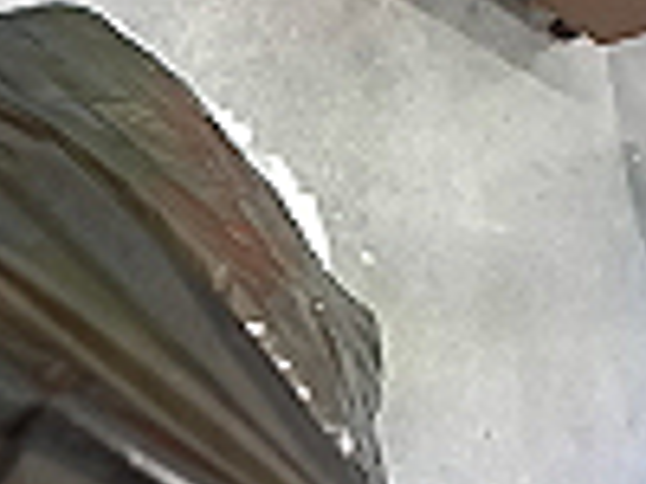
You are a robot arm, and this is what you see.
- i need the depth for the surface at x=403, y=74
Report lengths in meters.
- 1.33 meters
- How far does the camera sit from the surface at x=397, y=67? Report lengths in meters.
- 1.32 meters
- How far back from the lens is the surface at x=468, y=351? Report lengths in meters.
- 1.40 meters
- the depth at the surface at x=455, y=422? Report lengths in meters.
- 1.34 meters
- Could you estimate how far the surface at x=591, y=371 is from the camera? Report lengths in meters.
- 1.85 meters
